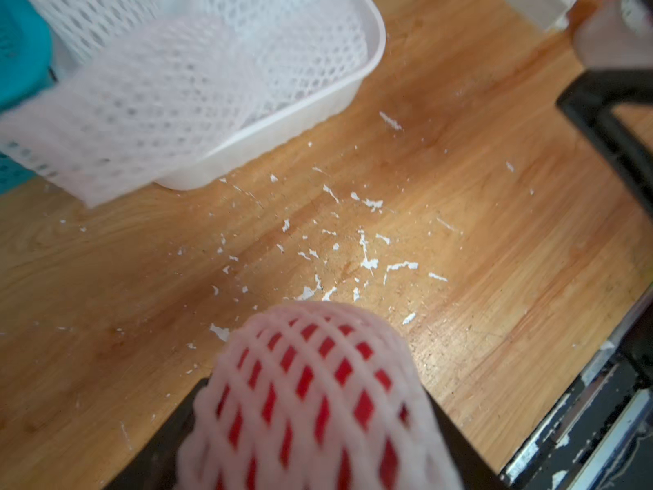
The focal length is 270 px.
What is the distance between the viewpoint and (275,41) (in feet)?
0.640

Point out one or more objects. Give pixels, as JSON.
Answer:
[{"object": "netted apple", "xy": [313, 381]}]

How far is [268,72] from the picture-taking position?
0.197 meters

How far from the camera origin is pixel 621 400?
0.898ft

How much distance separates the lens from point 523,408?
0.256m

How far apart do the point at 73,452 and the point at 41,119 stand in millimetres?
214

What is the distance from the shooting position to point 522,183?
0.979 ft

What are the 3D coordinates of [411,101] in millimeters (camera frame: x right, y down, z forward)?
(90, -144, 294)

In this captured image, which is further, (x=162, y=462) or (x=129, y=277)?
(x=129, y=277)

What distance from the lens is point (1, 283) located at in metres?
0.200

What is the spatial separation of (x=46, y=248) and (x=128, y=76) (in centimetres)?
16.9

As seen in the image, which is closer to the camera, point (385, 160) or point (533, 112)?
point (385, 160)

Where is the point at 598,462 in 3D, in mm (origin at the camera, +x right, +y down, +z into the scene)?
(238, 179, 259)

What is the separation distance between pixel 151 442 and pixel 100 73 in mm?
158

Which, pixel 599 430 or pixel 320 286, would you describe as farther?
pixel 599 430

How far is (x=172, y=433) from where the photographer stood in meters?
0.069

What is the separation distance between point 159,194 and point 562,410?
40.2 cm

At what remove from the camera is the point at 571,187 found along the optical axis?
30.8cm
